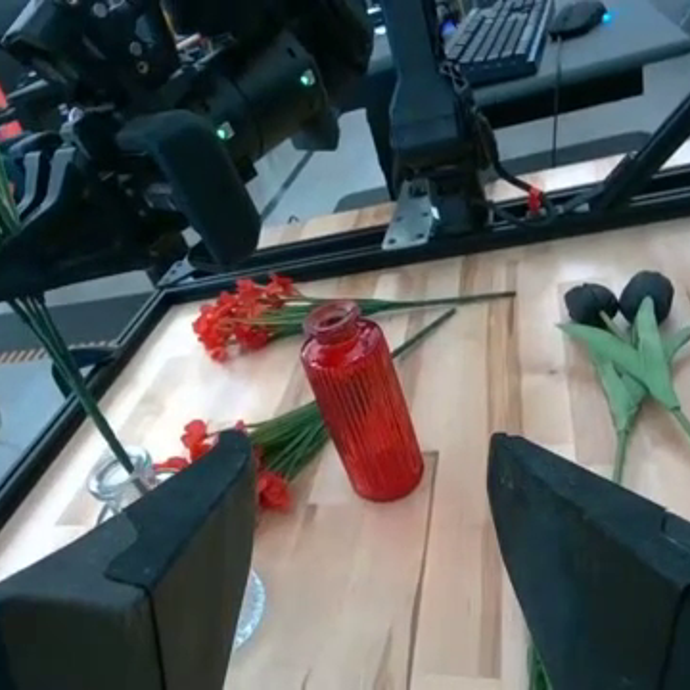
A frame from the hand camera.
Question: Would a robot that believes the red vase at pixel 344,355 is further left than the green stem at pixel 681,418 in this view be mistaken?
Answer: no

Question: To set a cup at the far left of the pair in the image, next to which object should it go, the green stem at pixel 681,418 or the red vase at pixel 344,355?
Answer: the red vase

